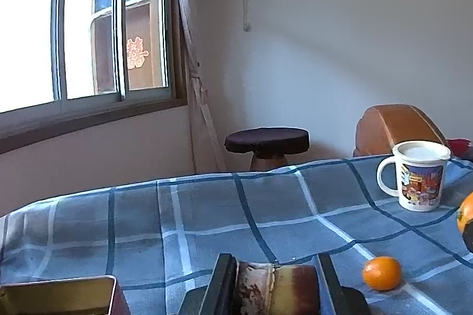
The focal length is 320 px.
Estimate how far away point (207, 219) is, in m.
0.460
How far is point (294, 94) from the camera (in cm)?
259.9
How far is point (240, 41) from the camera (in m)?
2.550
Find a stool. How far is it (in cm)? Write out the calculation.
Location: (268, 144)
Endpoints: (231, 151), (309, 146)
Span in the image = sqrt((309 - 231)**2 + (151 - 146)**2) = 78 px
Real span ~ 55.8 cm
Depth = focal length * real span / span in the image = 320 * 55.8 / 78 = 228.9 cm
